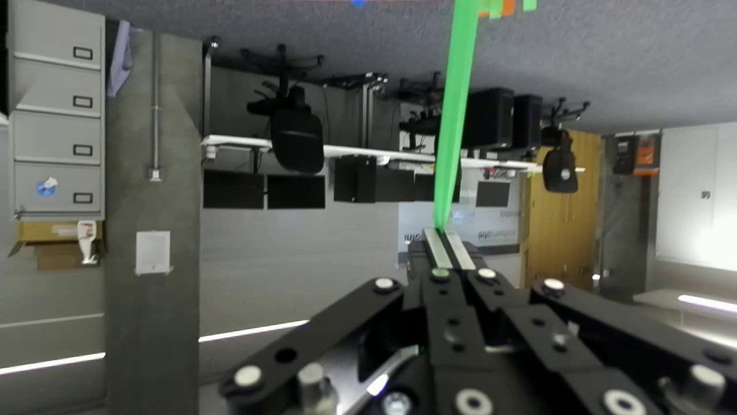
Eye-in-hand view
How far into the scene is the spot at pixel (149, 208), counting from the camera?
=> That's 275 cm.
the depth at the spot at pixel (656, 124)?
=> The camera is 525 cm from the spot at pixel (656, 124).
What's the distance to the spot at pixel (301, 48) from the camera position?
=> 288 cm, roughly.
What's the z-distance of the spot at pixel (21, 257) from the camera?
=> About 275 cm.
